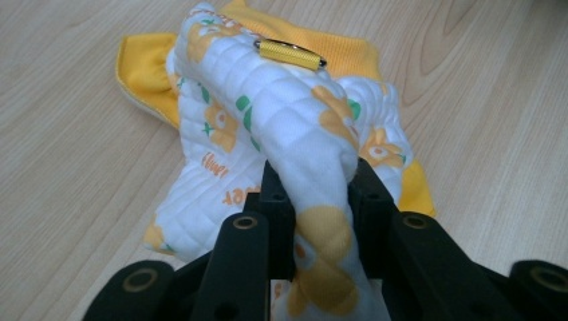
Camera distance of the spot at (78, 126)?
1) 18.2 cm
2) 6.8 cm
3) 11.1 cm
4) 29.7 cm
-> 1
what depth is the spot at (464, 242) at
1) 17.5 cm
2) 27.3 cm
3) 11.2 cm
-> 1
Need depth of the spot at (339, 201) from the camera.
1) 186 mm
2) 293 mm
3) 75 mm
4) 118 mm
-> 3
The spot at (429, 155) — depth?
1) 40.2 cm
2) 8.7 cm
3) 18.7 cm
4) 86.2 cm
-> 3
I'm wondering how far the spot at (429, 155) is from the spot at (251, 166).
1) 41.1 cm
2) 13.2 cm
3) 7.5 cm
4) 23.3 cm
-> 2
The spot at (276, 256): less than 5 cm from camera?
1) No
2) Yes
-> 1
